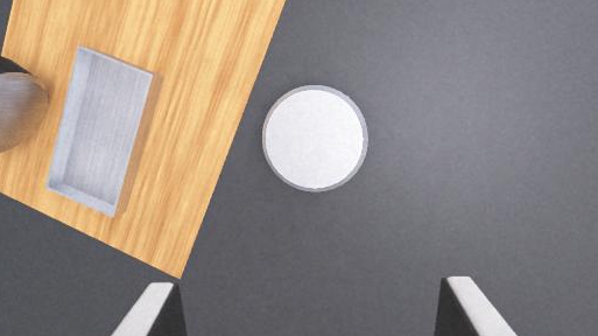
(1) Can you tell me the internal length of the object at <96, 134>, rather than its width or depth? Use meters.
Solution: 0.13
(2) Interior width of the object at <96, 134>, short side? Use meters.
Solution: 0.07
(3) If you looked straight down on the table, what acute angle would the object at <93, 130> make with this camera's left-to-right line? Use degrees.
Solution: 69
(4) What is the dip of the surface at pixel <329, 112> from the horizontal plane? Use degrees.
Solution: 0
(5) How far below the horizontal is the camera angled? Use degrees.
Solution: 76
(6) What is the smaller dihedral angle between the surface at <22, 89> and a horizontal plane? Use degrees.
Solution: 90
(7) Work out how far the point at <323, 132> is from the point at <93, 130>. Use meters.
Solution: 0.23
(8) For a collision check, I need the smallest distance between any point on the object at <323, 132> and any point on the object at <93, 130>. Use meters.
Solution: 0.11
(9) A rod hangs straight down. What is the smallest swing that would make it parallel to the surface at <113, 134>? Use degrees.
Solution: 90
